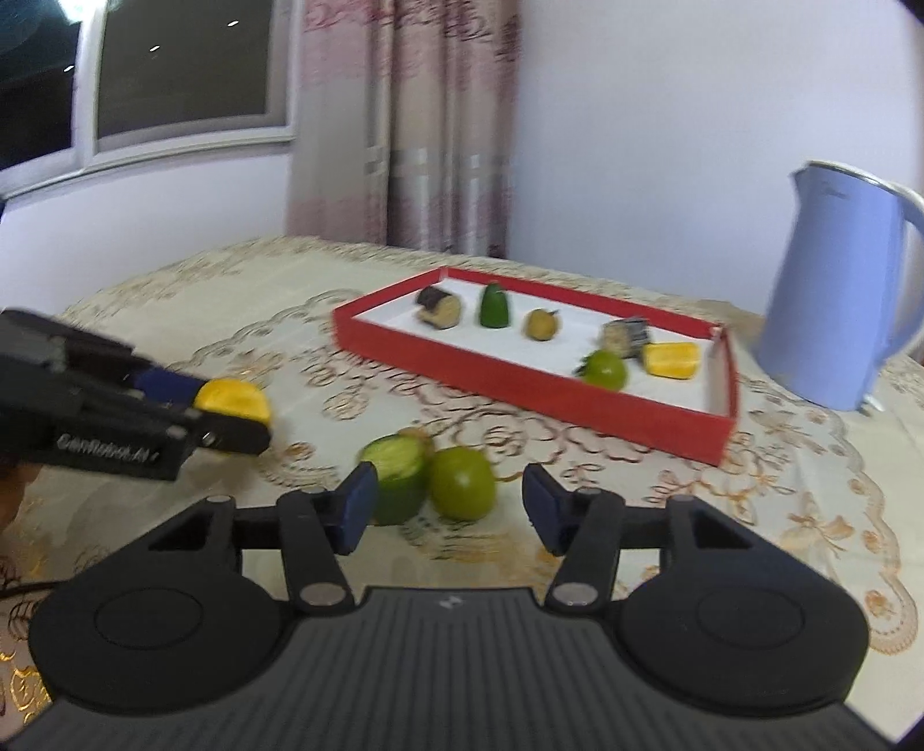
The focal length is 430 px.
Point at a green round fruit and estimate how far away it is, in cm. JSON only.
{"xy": [463, 486], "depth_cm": 19.0}
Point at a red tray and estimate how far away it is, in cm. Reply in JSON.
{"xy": [691, 434], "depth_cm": 22.9}
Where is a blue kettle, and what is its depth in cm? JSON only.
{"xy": [813, 356], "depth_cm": 30.0}
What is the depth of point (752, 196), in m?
0.784
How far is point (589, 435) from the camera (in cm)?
26.4
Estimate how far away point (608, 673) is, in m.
0.040
